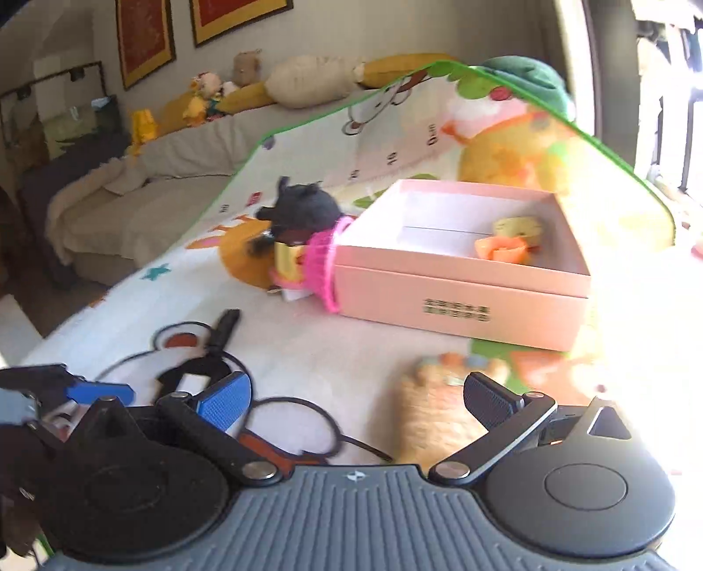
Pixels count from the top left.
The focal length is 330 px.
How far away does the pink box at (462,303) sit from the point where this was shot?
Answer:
23.2 cm
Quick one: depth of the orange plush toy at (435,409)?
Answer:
17.5 cm
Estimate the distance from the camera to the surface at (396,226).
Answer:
39.9 cm
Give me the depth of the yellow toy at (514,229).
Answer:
33.9 cm
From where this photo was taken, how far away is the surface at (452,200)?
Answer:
37.9 cm
